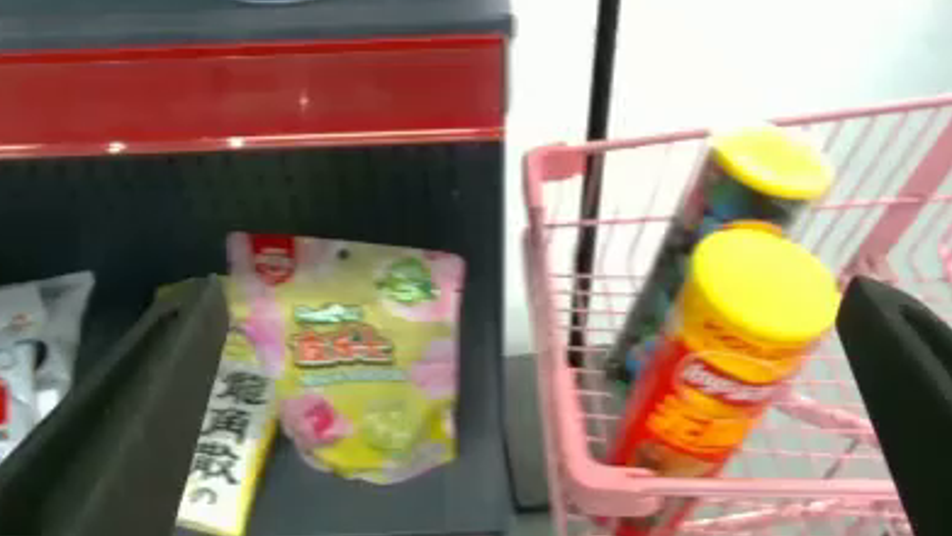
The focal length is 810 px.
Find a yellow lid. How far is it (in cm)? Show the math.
Location: (765, 152)
Endpoints: (722, 135), (827, 187)
Apparent size = sqrt((827 - 722)^2 + (187 - 135)^2) = 117 px
True size: about 6.4 cm
Distance = focal length * true size / apparent size = 810 * 6.4 / 117 = 44.3 cm
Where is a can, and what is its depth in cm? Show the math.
Location: (753, 315)
Endpoints: (664, 334), (781, 384)
Apparent size = sqrt((781 - 664)^2 + (384 - 334)^2) = 127 px
True size: about 5.9 cm
Distance = focal length * true size / apparent size = 810 * 5.9 / 127 = 37.6 cm
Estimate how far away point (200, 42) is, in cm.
30.8
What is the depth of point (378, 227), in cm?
76.4
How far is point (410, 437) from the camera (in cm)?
62.7
